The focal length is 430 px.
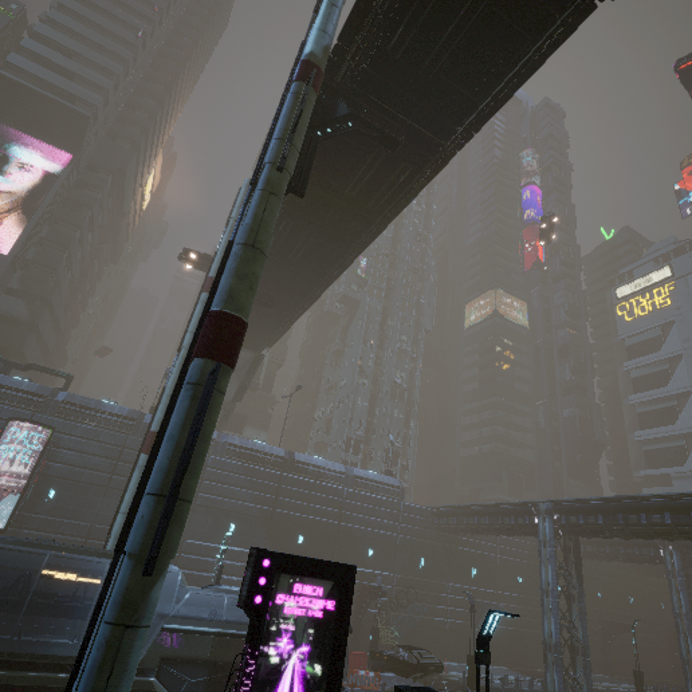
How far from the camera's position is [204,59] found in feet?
256

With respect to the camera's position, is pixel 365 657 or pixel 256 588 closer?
pixel 256 588

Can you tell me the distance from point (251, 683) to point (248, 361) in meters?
30.3

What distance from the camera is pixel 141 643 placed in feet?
21.7

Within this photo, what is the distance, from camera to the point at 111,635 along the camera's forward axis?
6451mm

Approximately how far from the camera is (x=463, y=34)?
1238 centimetres

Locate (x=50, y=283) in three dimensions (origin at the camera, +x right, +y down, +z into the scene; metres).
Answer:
(-31.42, -6.67, 46.26)

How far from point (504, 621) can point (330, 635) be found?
41.1m

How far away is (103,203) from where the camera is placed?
2135 inches

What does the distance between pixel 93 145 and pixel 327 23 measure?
166 ft

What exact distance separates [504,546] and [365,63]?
4547cm

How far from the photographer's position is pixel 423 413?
78.6 meters

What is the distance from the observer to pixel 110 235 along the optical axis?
66.6m

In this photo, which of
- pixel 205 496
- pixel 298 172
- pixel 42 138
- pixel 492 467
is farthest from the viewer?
pixel 492 467

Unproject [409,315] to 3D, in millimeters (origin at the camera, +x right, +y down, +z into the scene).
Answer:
(10177, -4837, 67957)

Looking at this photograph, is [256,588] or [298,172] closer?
[256,588]

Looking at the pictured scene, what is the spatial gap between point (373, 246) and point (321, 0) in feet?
178

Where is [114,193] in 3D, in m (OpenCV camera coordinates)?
(-30.73, -20.29, 57.42)

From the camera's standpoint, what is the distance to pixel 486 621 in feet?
30.6

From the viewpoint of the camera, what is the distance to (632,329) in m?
72.4

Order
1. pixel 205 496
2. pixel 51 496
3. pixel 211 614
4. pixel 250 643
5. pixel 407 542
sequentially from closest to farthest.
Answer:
pixel 250 643
pixel 211 614
pixel 51 496
pixel 205 496
pixel 407 542

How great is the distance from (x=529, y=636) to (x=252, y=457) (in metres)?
32.2

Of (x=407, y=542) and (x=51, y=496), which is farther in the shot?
(x=407, y=542)
